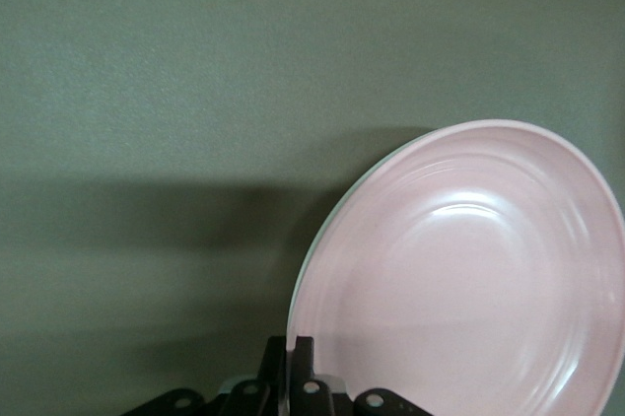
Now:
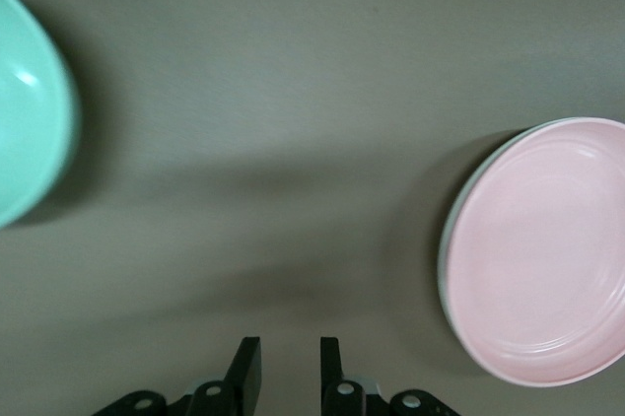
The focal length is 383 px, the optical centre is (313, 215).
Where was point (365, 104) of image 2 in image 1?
[222, 22]
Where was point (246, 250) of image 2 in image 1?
out of view
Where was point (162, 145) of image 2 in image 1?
out of view
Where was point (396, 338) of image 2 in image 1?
out of view
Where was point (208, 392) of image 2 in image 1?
on the gripper
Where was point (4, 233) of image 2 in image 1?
out of view
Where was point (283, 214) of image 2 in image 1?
[32, 165]
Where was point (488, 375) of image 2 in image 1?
out of view
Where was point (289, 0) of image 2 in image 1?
out of view
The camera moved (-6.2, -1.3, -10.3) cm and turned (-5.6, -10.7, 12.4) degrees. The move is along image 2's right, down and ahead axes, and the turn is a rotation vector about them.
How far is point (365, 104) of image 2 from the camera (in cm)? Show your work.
In image 1: (222, 22)
Lens distortion: small
Without the rotation = (222, 22) rotated by (5.6, 10.7, -12.4) degrees = (248, -2)
Disparity in x = 248 − 365 = -117 px
Pixels from centre = 248 − 313 = -65 px
Depth = (focal length × move right − pixels from centre × move ahead) ÷ disparity = (383 × (-6.2) − (-65) × (-10.3)) ÷ (-117) = (-2374.6 − 669.5) ÷ (-117) = -3044.1 ÷ (-117) = 26.0 cm
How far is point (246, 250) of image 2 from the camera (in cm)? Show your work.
In image 1: out of view, so can't triangulate
Depth ≈ 26.5 cm
